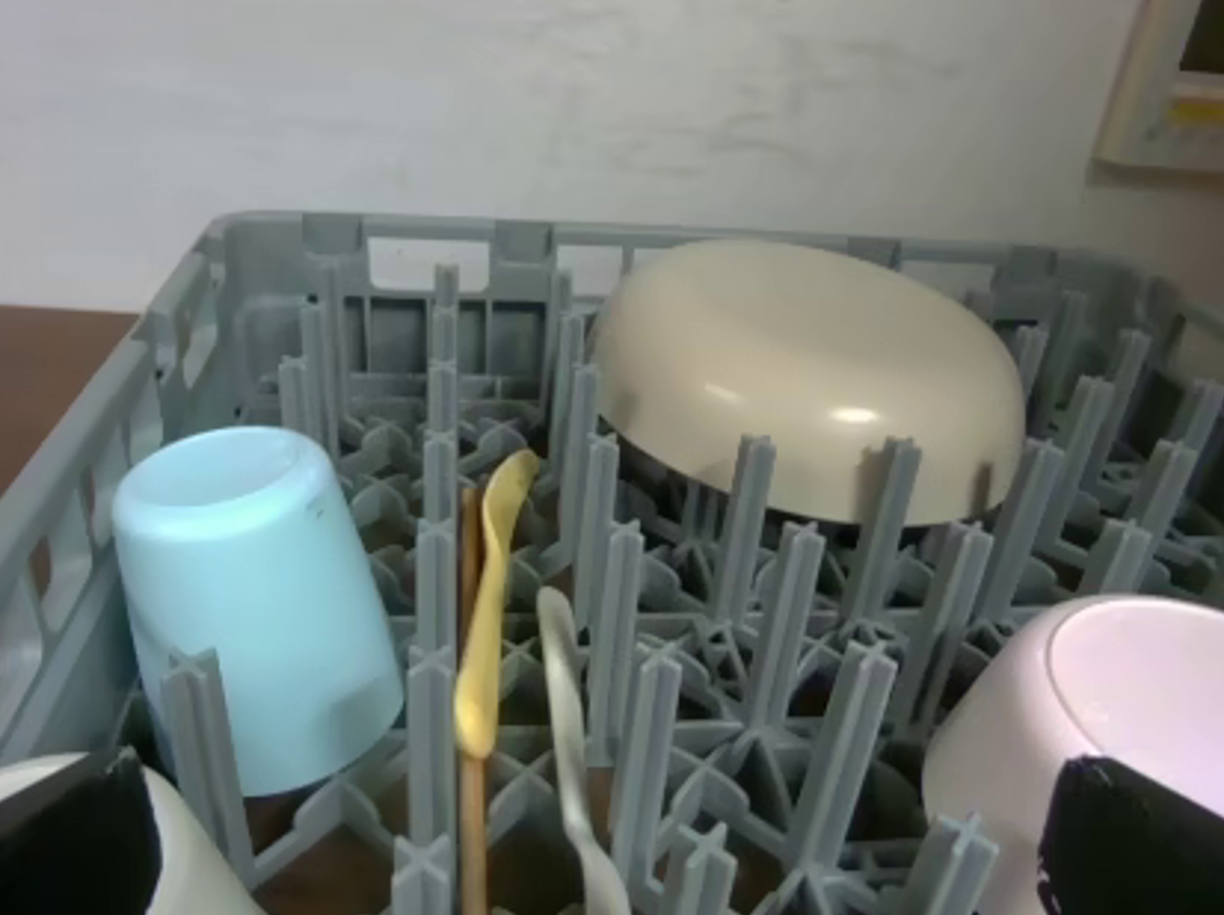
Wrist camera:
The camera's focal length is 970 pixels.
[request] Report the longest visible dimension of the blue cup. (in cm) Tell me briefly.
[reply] 9.9 centimetres end to end.
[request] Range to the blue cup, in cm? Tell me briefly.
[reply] It's 24.0 centimetres away.
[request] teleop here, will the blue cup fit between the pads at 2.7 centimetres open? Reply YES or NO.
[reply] NO.
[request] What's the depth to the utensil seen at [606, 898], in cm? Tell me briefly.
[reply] Close to 23.8 centimetres.
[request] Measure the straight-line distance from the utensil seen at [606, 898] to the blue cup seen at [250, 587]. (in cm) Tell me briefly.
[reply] ~11.8 centimetres
